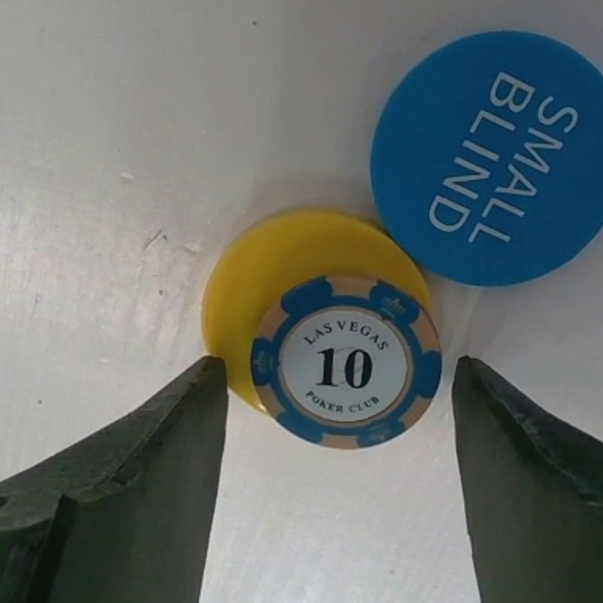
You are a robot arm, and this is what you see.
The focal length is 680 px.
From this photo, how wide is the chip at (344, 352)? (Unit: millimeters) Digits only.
39
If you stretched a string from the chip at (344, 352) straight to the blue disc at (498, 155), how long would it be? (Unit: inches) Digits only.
1.9
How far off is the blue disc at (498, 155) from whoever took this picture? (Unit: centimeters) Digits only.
13.2
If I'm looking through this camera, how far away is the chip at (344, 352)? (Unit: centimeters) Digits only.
13.9
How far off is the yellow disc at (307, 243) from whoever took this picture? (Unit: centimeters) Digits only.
13.9
